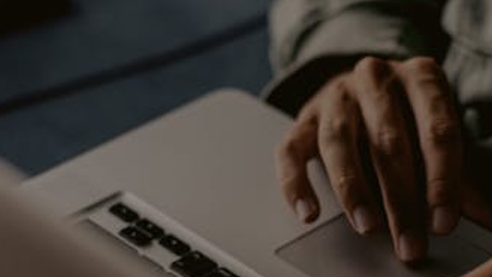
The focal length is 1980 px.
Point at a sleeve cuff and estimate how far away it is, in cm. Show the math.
Position in the image: (337, 53)
Endpoints: (262, 93), (406, 21)
Apparent size = √((406 − 262)² + (93 − 21)²) = 161 px
True size ≈ 9.7 cm
Depth = focal length × true size / apparent size = 1980 × 9.7 / 161 = 119.3 cm
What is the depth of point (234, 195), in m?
1.09
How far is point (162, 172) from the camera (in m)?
1.10
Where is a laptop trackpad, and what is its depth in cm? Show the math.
Position in the image: (377, 267)
Endpoints: (277, 253), (486, 259)
Apparent size = √((486 − 277)² + (259 − 253)²) = 209 px
True size ≈ 11.0 cm
Depth = focal length × true size / apparent size = 1980 × 11.0 / 209 = 104.2 cm
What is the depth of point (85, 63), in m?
1.41
